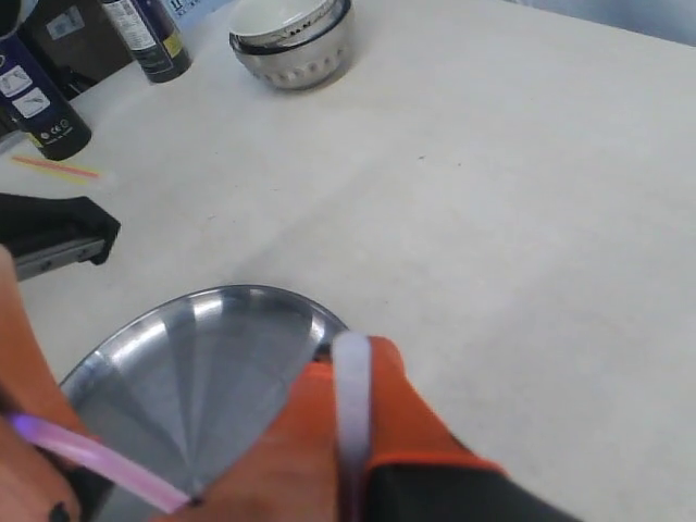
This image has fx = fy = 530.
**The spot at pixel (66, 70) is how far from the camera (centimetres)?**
132.4

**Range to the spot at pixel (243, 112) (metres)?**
0.585

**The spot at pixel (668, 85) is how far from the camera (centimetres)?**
41.6

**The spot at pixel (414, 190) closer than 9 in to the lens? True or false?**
false

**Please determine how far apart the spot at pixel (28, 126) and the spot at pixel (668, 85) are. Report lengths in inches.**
24.6

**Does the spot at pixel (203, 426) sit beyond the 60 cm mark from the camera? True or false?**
false

